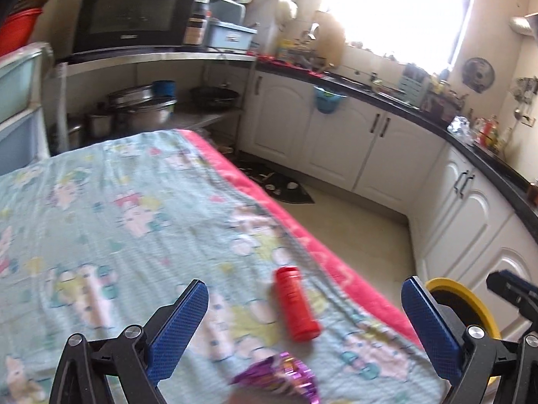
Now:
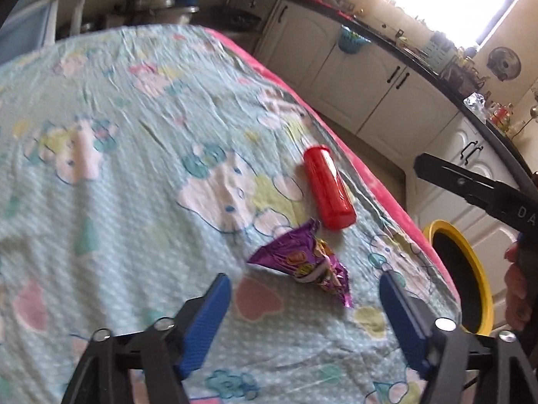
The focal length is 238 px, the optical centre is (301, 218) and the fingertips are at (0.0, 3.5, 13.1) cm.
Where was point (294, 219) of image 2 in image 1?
[269, 340]
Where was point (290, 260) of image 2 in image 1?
[262, 381]
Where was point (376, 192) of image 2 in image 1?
[350, 289]
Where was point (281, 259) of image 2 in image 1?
[256, 380]
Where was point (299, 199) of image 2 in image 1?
[273, 319]
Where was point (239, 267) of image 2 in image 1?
[227, 386]
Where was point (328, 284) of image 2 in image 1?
[294, 393]
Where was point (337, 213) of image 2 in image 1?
[303, 332]
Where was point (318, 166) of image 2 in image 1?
[286, 288]
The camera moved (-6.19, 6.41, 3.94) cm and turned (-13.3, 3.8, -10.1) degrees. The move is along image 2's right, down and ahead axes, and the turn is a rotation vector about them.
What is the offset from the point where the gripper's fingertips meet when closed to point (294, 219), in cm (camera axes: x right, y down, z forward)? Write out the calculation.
In image 1: (269, 340)
Lens distortion: too large to triangulate
Depth by eye ≈ 20.8 cm
Right of the camera = (x − centre x) × depth ÷ focal length = (294 − 301) × 20.8 ÷ 238 = -0.6 cm
Down from the camera = (y − centre y) × depth ÷ focal length = (219 − 218) × 20.8 ÷ 238 = 0.1 cm
From the fingertips = (right, down, depth) − fingertips = (-0.6, 0.1, 20.8) − (0.0, 3.5, 13.1) = (-0.6, -3.4, 7.7) cm
Would closing now pinch that exact spot? no
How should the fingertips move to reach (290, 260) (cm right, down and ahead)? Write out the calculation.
In image 1: (262, 381)
Lens distortion: too large to triangulate
Depth by eye ≈ 15.7 cm
Right of the camera = (x − centre x) × depth ÷ focal length = (290 − 301) × 15.7 ÷ 238 = -0.7 cm
Down from the camera = (y − centre y) × depth ÷ focal length = (260 − 218) × 15.7 ÷ 238 = 2.8 cm
From the fingertips = (right, down, depth) − fingertips = (-0.7, 2.8, 15.7) − (0.0, 3.5, 13.1) = (-0.7, -0.7, 2.6) cm
Would closing now pinch that exact spot? no
